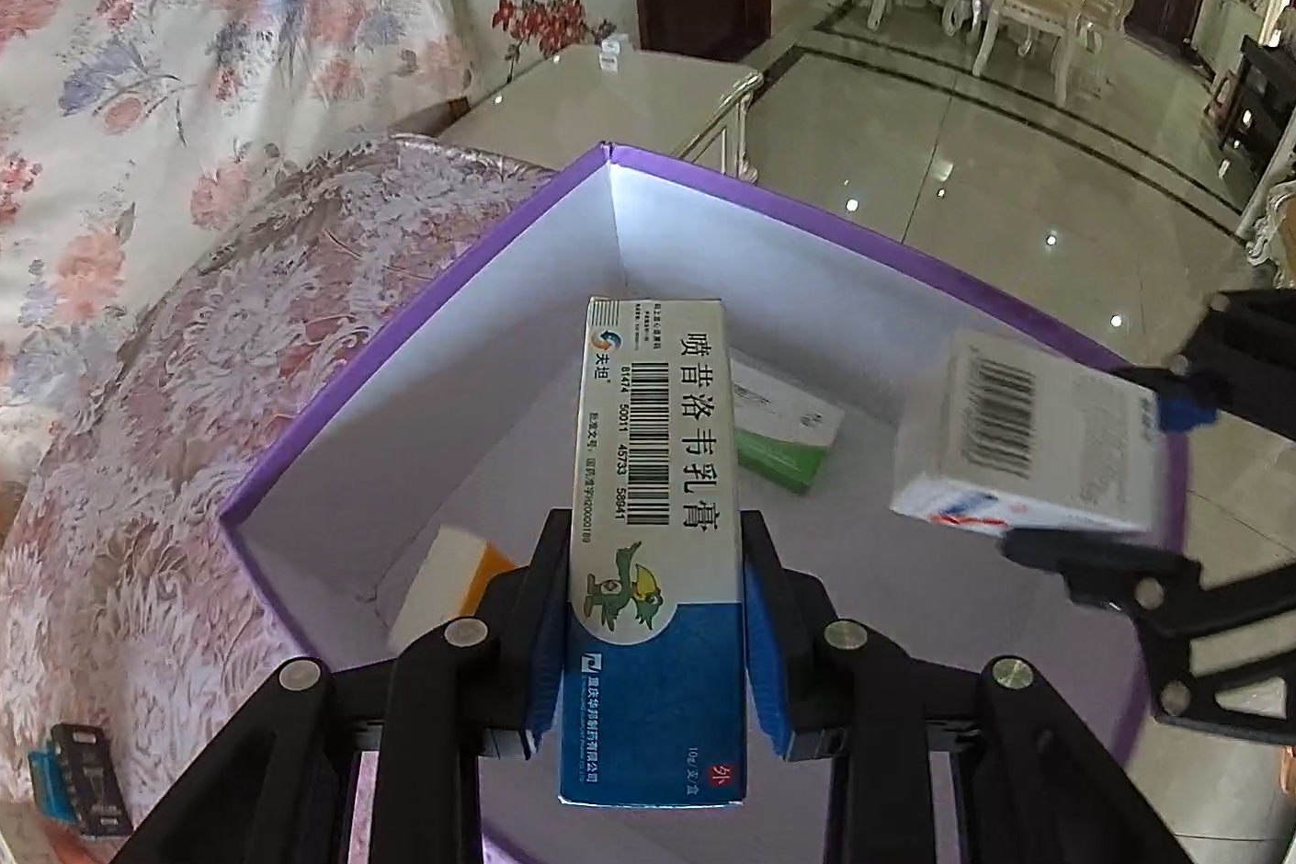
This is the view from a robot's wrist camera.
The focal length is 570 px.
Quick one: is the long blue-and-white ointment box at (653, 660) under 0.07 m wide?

Yes

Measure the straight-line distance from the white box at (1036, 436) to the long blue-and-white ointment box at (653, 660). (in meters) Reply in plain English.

Estimated: 0.096 m.

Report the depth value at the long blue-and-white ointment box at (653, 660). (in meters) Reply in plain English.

It's roughly 0.090 m from the lens.

